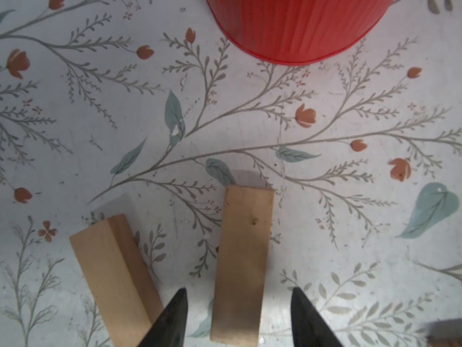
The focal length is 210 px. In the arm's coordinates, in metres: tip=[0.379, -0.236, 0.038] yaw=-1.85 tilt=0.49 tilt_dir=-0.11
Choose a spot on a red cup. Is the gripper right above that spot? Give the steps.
Red cup: at (294, 25)
Spot straight below the gripper: (238, 290)
Offset right in the image ≈ 0.025 m
Offset up in the image ≈ 0.110 m
Image right, in the arm's axes = (cos(yaw), sin(yaw)) = (cos(-1.85), sin(-1.85)) = (-0.276, -0.961)
Image up, in the arm's axes = (-sin(yaw), cos(yaw)) = (0.961, -0.276)
Move = offset right × image right + offset up × image up = 0.025 × (-0.276, -0.961) + 0.110 × (0.961, -0.276) = (0.099, -0.054) m
Goal = tip + move = (0.379, -0.236) + (0.099, -0.054) = (0.478, -0.290) m
Distance to move = √(0.099² + (-0.054)²) = 0.113 m
Lined up (within 0.02 m)? 0.113 ≥ 0.02, so no
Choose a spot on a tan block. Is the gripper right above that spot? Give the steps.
Tan block: at (241, 265)
Spot straight below the gripper: (238, 290)
Offset right in the image ≈ 0.002 m
Offset up in the image ≈ 0.012 m
Image right, in the arm's axes = (cos(yaw), sin(yaw)) = (cos(-1.85), sin(-1.85)) = (-0.276, -0.961)
Image up, in the arm's axes = (-sin(yaw), cos(yaw)) = (0.961, -0.276)
Move = offset right × image right + offset up × image up = 0.002 × (-0.276, -0.961) + 0.012 × (0.961, -0.276) = (0.011, -0.005) m
Goal = tip + move = (0.379, -0.236) + (0.011, -0.005) = (0.390, -0.241) m
Distance to move = √(0.011² + (-0.005)²) = 0.012 m
Lined up (within 0.02 m)? 0.012 < 0.02, so yes
